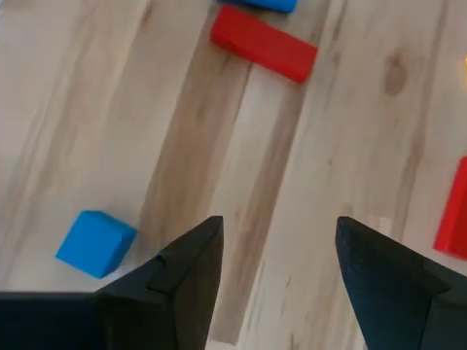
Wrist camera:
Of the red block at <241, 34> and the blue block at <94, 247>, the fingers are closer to the blue block.
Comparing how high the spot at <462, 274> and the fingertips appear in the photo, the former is lower.
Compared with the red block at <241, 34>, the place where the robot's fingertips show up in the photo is lower.
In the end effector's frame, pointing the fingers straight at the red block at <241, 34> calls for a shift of 2.1 cm left and 7.5 cm up.
